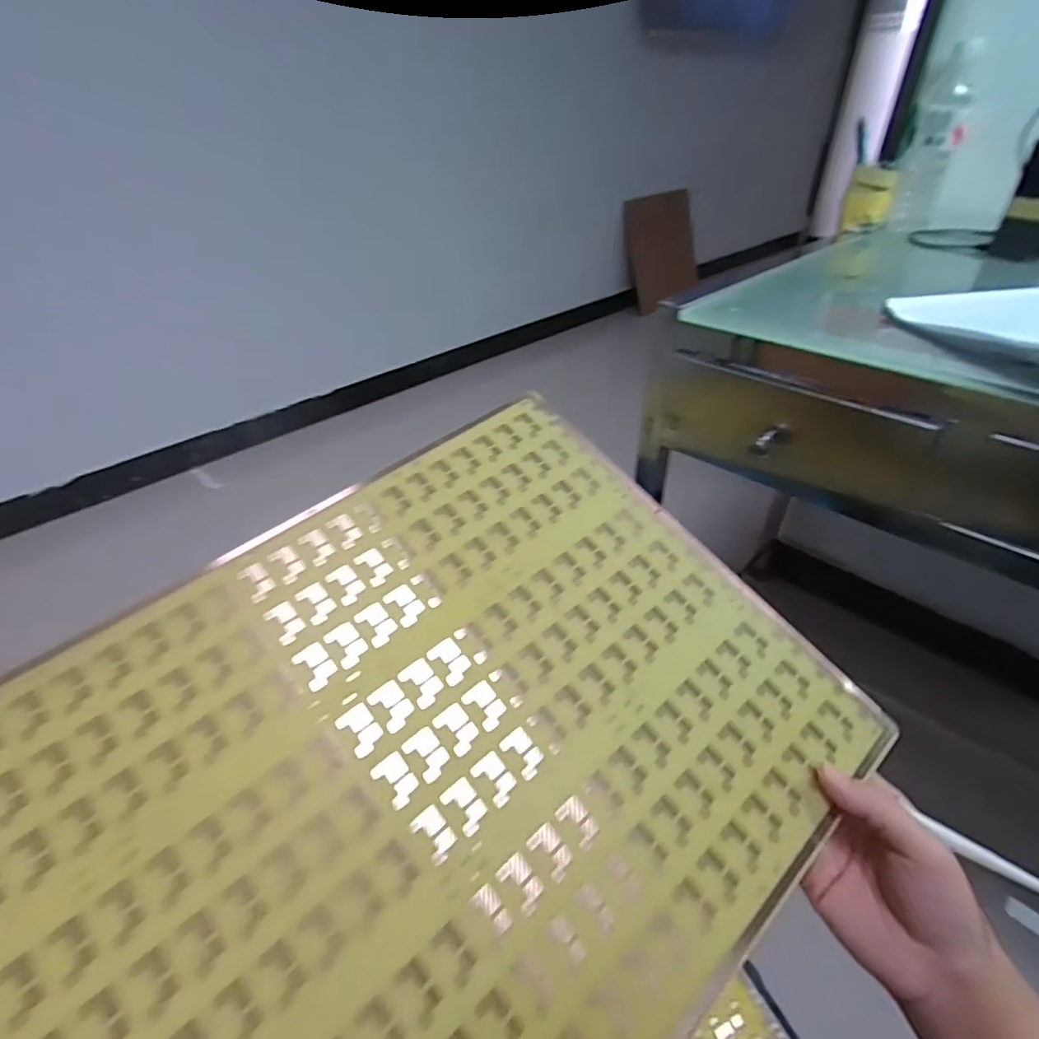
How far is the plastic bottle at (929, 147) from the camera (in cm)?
78.7
